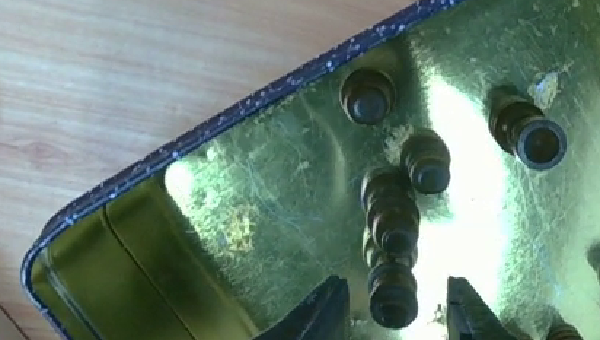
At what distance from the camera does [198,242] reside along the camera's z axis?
20.7cm

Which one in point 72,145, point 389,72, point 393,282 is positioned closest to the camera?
point 393,282

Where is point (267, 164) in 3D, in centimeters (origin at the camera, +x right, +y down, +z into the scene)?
(-0.9, -0.2, 19.8)

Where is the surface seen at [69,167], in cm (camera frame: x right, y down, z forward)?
(-6.9, 0.0, 20.9)

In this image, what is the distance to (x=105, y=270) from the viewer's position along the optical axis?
7.63 inches

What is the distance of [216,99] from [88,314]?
7.0 centimetres

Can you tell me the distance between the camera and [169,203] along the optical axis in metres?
0.204

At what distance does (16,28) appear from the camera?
20.0cm

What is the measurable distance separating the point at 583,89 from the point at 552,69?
12mm

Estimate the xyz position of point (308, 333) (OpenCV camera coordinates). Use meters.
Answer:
(0.002, 0.027, 0.105)

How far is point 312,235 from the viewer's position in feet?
0.668

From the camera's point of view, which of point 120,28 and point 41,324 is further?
point 41,324

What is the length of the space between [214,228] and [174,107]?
0.039 metres

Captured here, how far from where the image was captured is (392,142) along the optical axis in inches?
7.60

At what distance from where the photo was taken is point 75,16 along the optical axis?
7.78 inches

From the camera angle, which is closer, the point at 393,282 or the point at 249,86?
the point at 393,282

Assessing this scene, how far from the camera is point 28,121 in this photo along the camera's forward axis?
0.207 meters

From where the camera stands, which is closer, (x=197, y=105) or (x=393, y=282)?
(x=393, y=282)

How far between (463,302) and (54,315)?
101mm

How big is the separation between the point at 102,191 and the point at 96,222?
0.050 metres

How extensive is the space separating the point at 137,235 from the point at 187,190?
22mm

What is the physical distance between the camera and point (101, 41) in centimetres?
19.8

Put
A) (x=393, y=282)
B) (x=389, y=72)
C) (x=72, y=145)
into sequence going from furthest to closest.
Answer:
(x=72, y=145)
(x=389, y=72)
(x=393, y=282)
